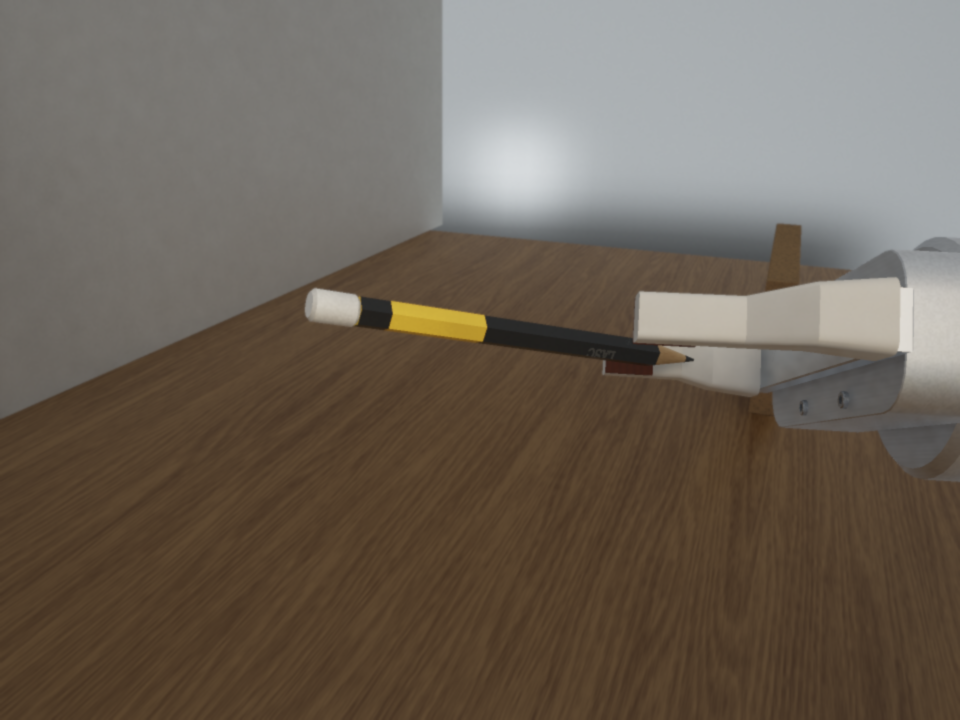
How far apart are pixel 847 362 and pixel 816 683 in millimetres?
1527

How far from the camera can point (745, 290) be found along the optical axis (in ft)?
12.802

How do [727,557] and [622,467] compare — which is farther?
[622,467]

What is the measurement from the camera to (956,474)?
0.243m

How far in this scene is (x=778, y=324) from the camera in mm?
207

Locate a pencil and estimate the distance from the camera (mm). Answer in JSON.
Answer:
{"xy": [480, 329], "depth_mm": 254}

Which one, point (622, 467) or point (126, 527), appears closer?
point (126, 527)

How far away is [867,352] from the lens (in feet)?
0.651

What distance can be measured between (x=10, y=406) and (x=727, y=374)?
268.4cm

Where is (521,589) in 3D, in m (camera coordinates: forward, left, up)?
(1.792, -0.086, -0.476)

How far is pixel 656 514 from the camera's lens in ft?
6.819

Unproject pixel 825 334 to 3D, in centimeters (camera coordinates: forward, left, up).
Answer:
(19.8, -7.9, 0.6)

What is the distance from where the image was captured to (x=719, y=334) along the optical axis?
21.4 centimetres

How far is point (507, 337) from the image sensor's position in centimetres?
25.9

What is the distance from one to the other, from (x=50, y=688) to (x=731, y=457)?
5.585 ft

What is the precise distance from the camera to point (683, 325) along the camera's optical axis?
0.707 feet

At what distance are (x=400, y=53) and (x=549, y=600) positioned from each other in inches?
131.46

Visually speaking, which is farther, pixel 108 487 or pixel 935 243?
pixel 108 487
